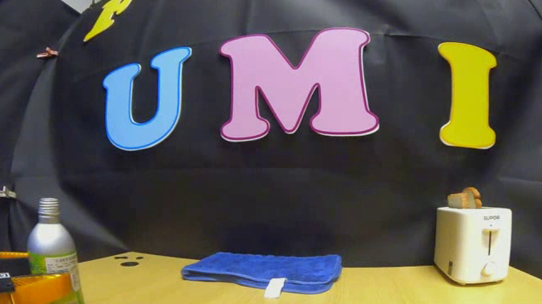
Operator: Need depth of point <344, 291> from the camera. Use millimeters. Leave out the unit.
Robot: 406
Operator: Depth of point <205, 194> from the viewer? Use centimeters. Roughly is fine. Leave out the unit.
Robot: 67
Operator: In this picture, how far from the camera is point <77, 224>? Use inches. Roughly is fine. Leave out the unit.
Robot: 29
